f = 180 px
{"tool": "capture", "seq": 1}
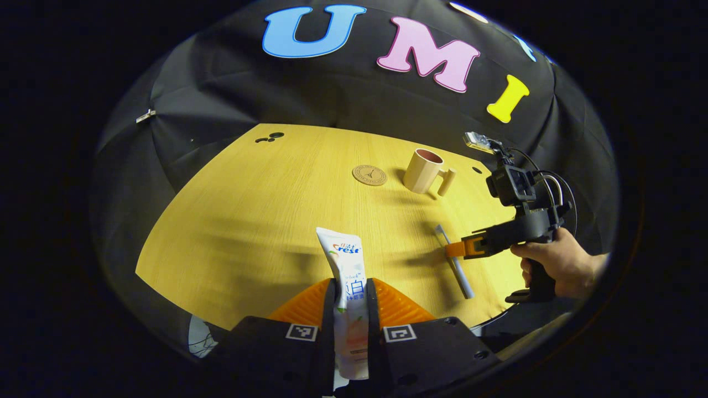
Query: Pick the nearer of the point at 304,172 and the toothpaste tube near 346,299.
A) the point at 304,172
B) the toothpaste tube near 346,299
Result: B) the toothpaste tube near 346,299
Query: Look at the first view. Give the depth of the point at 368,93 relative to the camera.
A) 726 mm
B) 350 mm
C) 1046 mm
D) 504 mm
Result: D) 504 mm
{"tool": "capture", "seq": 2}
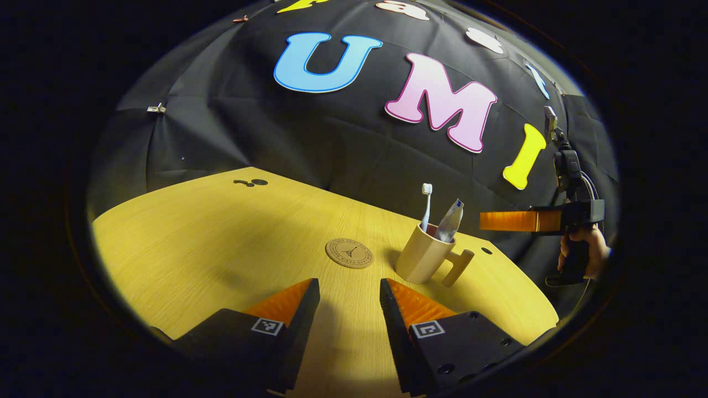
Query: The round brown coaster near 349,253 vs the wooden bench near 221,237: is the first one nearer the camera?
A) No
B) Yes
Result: A) No
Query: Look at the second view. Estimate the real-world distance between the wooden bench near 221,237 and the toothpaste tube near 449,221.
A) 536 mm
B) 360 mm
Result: B) 360 mm
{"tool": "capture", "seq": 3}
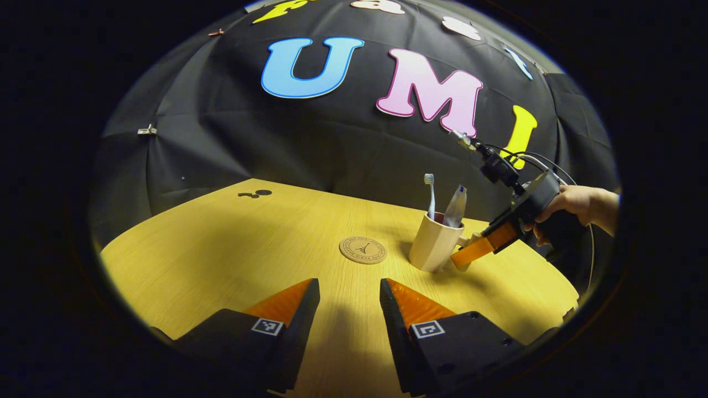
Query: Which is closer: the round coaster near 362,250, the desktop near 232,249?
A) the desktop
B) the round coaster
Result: A) the desktop
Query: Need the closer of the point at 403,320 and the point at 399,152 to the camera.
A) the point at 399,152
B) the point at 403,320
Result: B) the point at 403,320
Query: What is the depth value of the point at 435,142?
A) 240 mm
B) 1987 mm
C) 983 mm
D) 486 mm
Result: D) 486 mm
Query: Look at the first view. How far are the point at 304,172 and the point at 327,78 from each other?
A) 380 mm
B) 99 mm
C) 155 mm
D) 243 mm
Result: A) 380 mm
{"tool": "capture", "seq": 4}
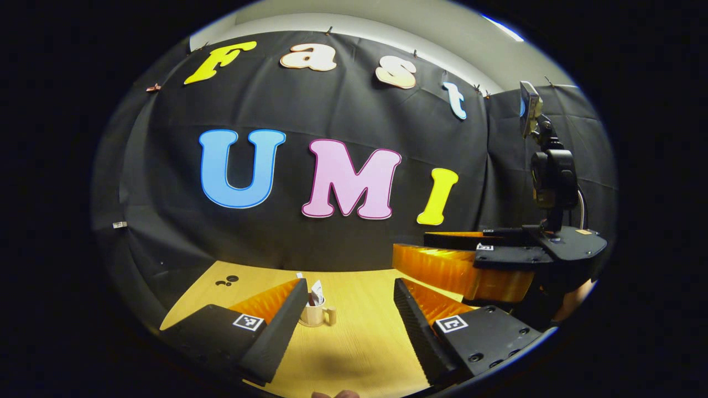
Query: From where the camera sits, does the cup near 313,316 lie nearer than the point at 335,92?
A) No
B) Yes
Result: B) Yes
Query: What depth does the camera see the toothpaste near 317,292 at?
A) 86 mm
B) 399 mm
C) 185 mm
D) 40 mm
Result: B) 399 mm
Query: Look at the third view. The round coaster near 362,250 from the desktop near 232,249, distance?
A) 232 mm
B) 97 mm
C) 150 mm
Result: A) 232 mm
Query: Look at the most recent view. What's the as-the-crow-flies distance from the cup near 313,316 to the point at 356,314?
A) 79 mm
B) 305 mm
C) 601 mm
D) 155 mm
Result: D) 155 mm
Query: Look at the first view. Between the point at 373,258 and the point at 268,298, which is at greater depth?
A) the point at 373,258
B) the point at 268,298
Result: A) the point at 373,258
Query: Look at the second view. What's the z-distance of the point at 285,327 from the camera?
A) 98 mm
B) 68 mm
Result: B) 68 mm
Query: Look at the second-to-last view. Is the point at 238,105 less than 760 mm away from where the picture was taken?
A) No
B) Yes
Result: B) Yes
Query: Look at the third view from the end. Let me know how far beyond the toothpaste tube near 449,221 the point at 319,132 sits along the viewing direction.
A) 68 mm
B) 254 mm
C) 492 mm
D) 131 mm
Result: B) 254 mm
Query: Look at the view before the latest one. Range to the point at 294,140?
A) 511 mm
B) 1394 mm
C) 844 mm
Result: A) 511 mm
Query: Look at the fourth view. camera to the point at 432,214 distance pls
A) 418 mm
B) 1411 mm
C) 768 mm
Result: C) 768 mm
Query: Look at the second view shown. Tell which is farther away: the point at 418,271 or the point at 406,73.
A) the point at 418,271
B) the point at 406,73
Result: B) the point at 406,73
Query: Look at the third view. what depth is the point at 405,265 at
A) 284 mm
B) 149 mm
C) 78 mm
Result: A) 284 mm
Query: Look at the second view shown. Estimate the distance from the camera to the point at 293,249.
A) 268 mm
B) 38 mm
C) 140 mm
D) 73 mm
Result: A) 268 mm
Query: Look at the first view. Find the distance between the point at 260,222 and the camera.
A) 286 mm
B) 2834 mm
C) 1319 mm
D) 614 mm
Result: A) 286 mm
